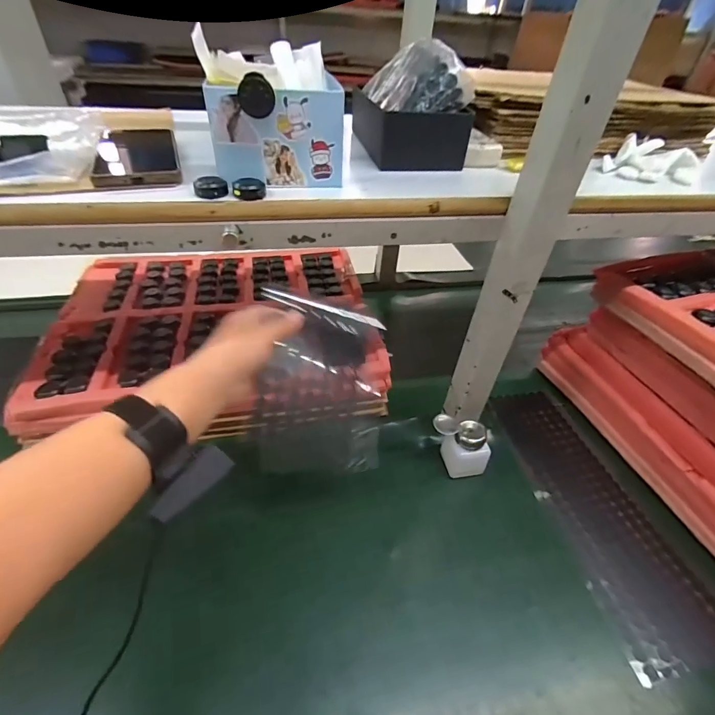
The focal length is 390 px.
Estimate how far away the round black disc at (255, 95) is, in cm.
32.2
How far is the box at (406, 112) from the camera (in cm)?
48.0
